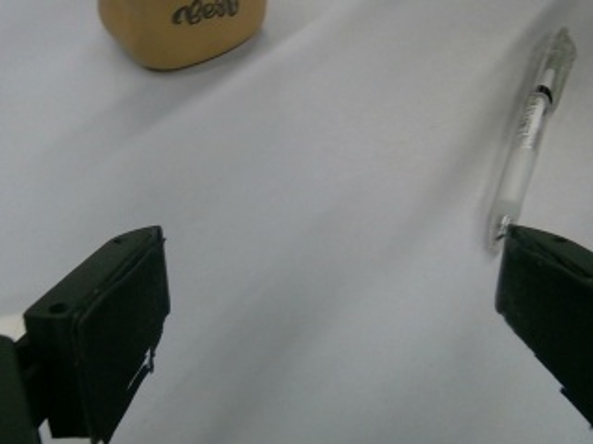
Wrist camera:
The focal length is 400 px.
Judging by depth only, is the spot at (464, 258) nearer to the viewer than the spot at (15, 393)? no
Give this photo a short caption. Gripper above a white surface
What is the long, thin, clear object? It looks like a pen.
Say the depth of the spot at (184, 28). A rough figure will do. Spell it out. seven inches
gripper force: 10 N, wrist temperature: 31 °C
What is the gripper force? 10 N
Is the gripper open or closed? It's open.
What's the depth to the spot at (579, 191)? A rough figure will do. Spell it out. seven inches
